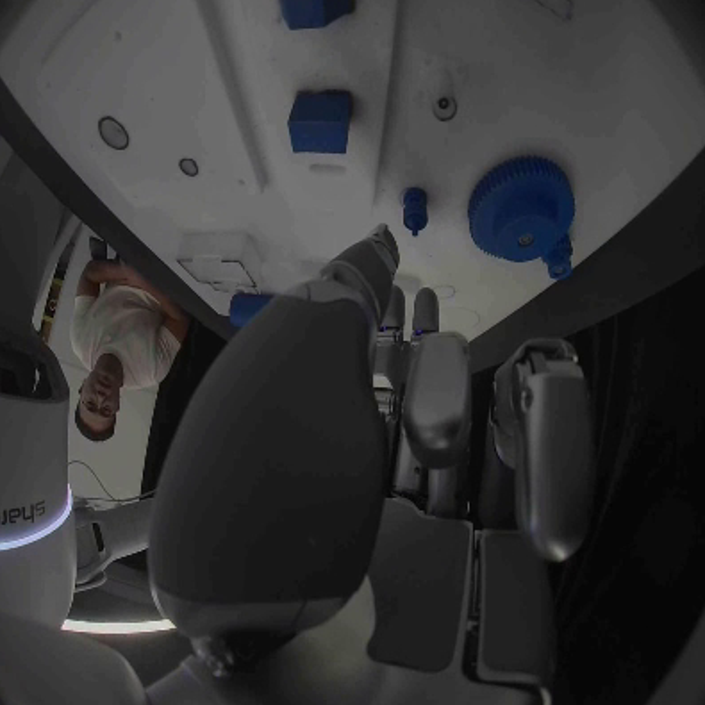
What's the z-distance of the blue gear located at (516, 207) from the camera? No need to be exact. -> about 0.10 metres
Please give distance of point (236, 268) from the blue gear located at (516, 207). No need to be exact. -> about 0.20 metres
Who's closer to the camera, point (236, 268) or point (241, 182)? -> point (241, 182)
Please report the distance between the lens and point (411, 195). No need to be exact. -> about 0.12 metres
What depth would a depth sensor at the camera report for point (507, 234)? No need to be exact. -> about 0.11 metres
Less than 0.2 metres between the lens and point (472, 220)? Reply YES or NO. -> YES
depth of point (363, 111)
No need to be exact. -> about 0.08 metres
